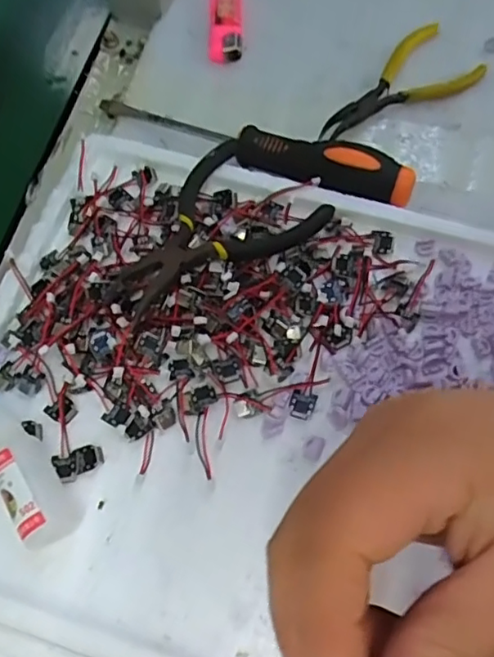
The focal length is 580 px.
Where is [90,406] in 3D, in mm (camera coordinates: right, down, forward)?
(-77, 39, 286)

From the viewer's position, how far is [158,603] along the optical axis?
250 millimetres

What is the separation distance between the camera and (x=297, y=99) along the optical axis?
0.389 metres

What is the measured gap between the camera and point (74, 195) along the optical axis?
33.2 cm

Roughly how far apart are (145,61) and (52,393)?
241 millimetres

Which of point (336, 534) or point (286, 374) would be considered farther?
point (286, 374)

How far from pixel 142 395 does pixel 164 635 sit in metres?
0.109

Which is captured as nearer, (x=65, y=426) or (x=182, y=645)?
(x=182, y=645)

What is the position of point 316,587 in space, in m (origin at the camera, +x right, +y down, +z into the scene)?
(0.016, 0.059, 0.127)

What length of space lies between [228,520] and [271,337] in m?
0.093

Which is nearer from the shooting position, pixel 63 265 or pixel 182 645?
pixel 182 645

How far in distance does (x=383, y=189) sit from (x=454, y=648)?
24.2 centimetres

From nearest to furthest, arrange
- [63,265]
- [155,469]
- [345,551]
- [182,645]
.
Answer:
[345,551] → [182,645] → [155,469] → [63,265]

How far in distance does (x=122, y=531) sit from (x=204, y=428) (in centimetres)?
6.0

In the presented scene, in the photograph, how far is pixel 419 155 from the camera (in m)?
0.360

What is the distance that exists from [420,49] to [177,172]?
0.203 meters

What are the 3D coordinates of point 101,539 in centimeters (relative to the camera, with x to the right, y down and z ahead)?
(-6.6, 9.7, 26.2)

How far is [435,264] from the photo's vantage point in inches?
12.13

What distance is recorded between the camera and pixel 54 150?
382 millimetres

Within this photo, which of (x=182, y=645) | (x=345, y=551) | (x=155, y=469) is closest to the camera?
(x=345, y=551)

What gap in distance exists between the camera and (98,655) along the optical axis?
23.6 cm

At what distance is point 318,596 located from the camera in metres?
0.127

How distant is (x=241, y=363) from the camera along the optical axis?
0.289 meters
